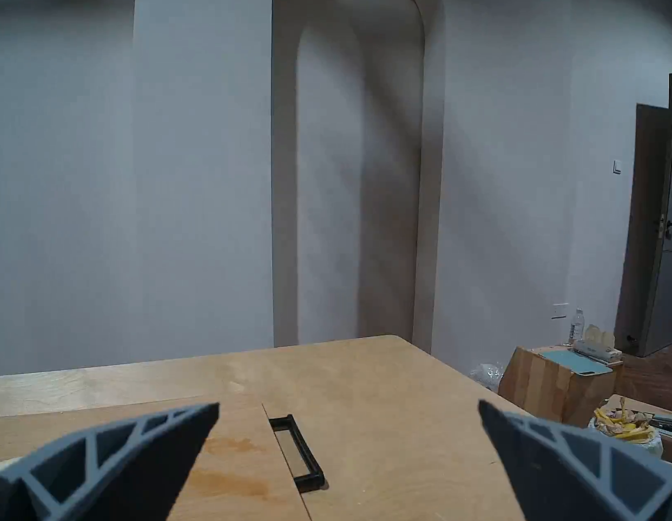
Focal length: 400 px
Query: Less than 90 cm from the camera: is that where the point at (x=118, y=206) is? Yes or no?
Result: No
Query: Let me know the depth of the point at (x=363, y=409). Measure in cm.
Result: About 48.0 cm
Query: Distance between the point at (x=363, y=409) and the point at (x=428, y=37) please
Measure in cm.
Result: About 196.2 cm
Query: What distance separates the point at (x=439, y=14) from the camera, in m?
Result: About 1.814 m
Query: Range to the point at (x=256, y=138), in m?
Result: About 1.543 m
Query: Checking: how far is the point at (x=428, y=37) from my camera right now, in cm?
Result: About 191.7 cm
